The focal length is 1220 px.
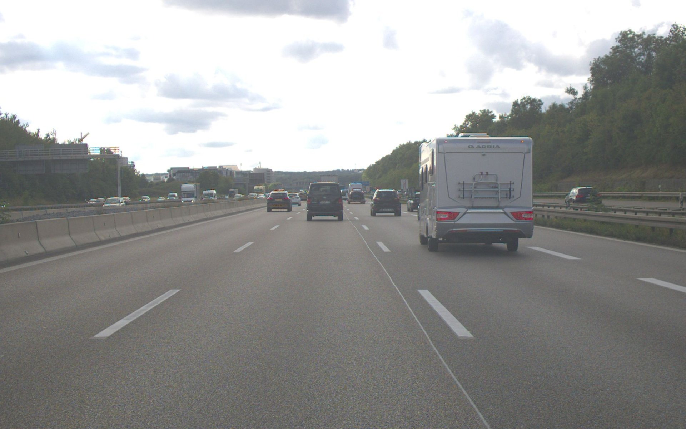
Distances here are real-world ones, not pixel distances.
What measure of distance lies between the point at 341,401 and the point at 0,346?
4527 millimetres

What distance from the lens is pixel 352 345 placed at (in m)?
12.0

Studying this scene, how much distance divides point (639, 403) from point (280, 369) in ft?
10.1

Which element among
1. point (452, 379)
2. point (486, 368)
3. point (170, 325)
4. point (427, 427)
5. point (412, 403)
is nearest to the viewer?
point (427, 427)

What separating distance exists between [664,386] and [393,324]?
4.70 meters

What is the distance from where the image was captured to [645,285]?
19.2m

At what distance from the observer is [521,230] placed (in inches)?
1068

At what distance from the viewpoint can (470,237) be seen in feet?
90.3

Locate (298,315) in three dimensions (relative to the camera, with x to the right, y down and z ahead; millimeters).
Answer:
(-507, 1252, 14601)

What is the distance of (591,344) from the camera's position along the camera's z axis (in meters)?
11.8

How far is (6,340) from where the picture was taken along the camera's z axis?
40.2 feet

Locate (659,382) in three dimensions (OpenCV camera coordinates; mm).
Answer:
(2528, 1357, 9726)

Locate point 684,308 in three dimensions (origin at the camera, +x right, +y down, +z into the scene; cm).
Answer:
(436, 124, 1552)

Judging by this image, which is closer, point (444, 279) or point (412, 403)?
point (412, 403)

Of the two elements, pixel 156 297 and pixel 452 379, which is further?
pixel 156 297

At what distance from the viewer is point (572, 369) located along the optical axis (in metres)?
10.4

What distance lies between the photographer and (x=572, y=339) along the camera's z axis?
12.3 meters

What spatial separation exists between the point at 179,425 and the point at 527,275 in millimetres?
14099

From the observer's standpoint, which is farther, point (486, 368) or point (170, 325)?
point (170, 325)

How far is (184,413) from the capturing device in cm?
838

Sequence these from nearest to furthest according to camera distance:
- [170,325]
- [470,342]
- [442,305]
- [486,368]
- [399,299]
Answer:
1. [486,368]
2. [470,342]
3. [170,325]
4. [442,305]
5. [399,299]

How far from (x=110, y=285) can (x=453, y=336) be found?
7992 millimetres

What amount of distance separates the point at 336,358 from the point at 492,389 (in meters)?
2.02
